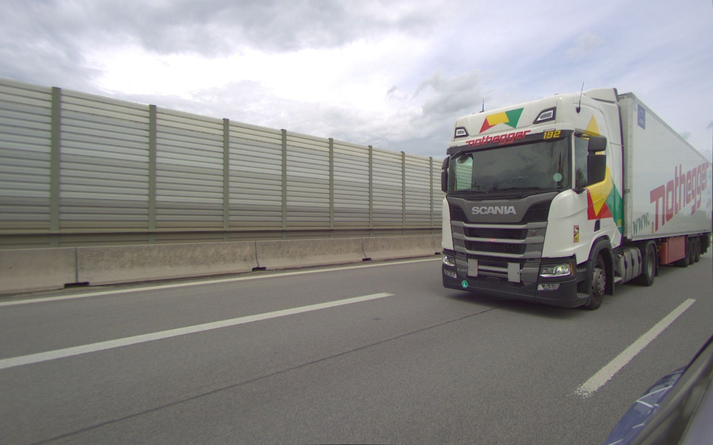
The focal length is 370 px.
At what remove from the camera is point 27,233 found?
8.10m

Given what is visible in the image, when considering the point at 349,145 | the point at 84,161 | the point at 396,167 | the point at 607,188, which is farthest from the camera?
the point at 396,167

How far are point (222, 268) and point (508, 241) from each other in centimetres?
680

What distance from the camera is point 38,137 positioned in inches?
328

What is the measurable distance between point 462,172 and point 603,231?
8.61ft

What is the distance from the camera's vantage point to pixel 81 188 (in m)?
8.81

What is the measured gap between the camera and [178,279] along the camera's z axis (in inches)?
342

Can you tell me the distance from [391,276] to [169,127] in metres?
7.22

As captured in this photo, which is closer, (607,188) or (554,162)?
(607,188)

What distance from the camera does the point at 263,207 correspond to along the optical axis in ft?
39.0

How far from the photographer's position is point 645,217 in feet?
25.8

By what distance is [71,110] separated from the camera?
8.74m

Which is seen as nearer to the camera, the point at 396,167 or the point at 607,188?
the point at 607,188

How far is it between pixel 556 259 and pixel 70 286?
9.03m

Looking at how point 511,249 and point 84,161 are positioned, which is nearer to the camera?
point 511,249

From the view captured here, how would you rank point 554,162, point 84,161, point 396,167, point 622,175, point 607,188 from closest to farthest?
point 607,188
point 622,175
point 554,162
point 84,161
point 396,167

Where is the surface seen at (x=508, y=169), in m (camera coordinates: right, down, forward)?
(3.32, -0.99, 7.82)

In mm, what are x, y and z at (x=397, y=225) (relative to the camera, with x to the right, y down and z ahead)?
(1989, 312, 15950)

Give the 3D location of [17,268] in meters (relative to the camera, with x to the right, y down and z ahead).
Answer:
(-6.38, 0.93, 7.03)

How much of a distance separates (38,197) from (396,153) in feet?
39.6

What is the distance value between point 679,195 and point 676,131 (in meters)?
1.74

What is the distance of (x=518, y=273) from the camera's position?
621 cm

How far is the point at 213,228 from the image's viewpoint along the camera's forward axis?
423 inches
